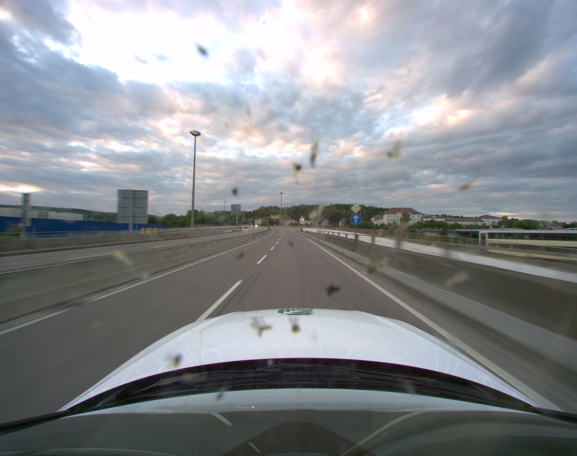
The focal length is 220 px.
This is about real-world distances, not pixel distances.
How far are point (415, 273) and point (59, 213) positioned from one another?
95.9 meters

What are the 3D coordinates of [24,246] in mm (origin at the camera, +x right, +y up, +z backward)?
(-15017, -1096, -12100)

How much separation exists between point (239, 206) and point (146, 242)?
155ft

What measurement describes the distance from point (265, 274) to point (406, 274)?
4.24m

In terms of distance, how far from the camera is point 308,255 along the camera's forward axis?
40.0 feet

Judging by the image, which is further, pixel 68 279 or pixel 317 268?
pixel 317 268

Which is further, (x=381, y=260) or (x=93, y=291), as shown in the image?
(x=381, y=260)

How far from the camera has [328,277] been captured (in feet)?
21.6

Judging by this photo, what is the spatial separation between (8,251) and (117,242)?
7026 mm

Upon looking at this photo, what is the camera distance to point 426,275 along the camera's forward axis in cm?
535

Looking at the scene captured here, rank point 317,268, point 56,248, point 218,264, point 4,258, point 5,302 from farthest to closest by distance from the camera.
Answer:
point 56,248 → point 4,258 → point 218,264 → point 317,268 → point 5,302

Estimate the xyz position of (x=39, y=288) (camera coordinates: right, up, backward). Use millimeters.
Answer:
(-5563, -1331, -4751)

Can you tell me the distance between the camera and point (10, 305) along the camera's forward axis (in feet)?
13.6

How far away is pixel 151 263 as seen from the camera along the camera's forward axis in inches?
332

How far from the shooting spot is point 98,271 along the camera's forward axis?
6202 millimetres

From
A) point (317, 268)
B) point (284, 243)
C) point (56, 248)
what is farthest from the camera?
point (284, 243)

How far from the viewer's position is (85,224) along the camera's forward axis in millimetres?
60823

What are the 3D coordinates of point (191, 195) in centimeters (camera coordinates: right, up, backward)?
(-3153, 951, -6747)

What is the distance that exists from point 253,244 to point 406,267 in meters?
16.1

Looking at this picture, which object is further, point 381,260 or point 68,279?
point 381,260

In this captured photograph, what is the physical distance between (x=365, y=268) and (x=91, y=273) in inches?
332

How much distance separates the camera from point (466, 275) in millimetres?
4186

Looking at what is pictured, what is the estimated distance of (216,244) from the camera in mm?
15815
